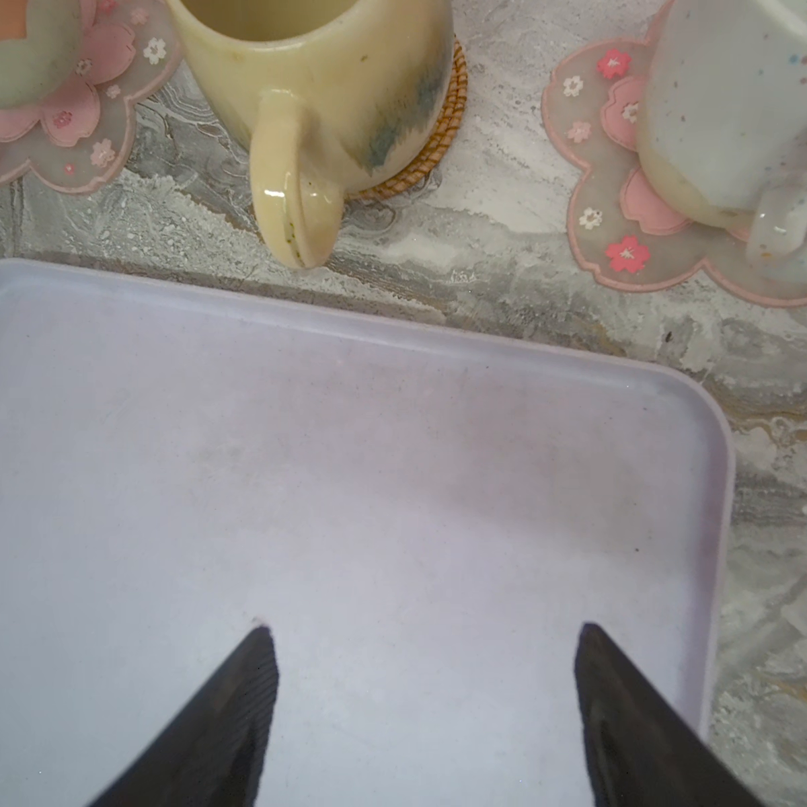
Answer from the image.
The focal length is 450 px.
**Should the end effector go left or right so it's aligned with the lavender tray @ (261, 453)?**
left

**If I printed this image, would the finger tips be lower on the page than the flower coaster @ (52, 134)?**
yes

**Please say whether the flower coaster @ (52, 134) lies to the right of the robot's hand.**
no

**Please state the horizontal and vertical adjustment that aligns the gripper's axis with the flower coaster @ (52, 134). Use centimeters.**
21.3 cm to the left, 9.7 cm up

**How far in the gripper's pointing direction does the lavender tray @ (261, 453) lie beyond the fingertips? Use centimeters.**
11.8 cm

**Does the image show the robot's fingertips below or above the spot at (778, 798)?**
above

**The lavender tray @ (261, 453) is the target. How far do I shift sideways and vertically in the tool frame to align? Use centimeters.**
7.6 cm to the left, 3.1 cm down

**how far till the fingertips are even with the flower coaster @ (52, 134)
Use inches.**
9.0 in

